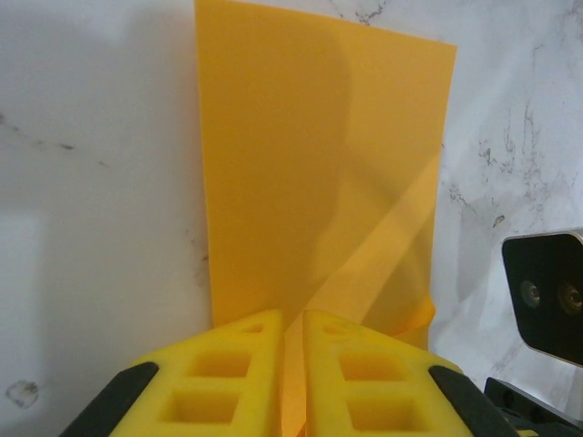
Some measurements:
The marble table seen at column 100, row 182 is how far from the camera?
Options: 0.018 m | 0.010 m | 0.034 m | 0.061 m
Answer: 0.061 m
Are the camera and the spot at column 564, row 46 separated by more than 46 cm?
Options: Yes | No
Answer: No
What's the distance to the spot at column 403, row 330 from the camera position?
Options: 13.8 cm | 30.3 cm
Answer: 13.8 cm
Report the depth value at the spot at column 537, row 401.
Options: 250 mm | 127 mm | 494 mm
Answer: 127 mm
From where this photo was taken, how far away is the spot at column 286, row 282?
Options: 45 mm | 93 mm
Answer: 93 mm
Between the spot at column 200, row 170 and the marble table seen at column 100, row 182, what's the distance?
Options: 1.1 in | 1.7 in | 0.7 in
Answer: 0.7 in
